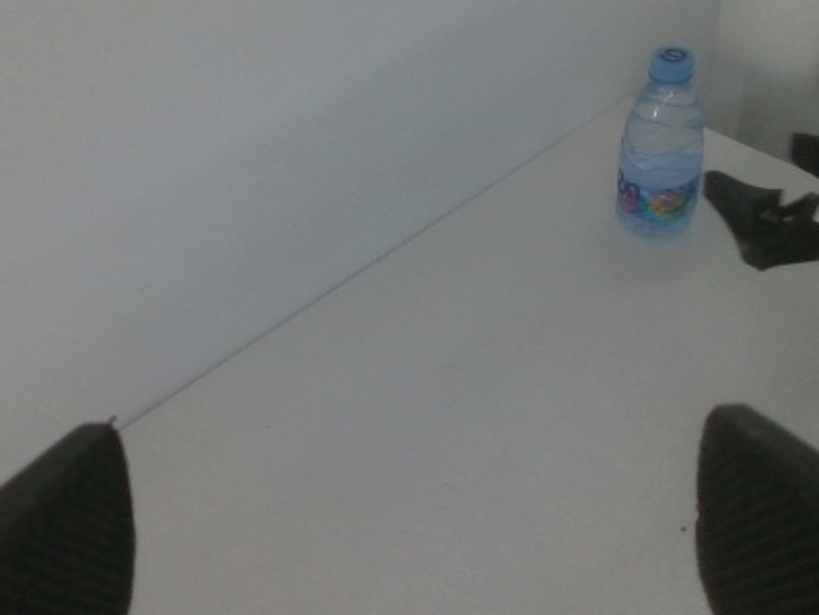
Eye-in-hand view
Taking depth into account, what's the distance between the bottle at (x=659, y=175) and the blue cap at (x=673, y=58)? Answer: 0.097 m or so.
With the gripper opened to 0.1 m, will the bottle at (x=659, y=175) fit between the fingers? Answer: Yes.
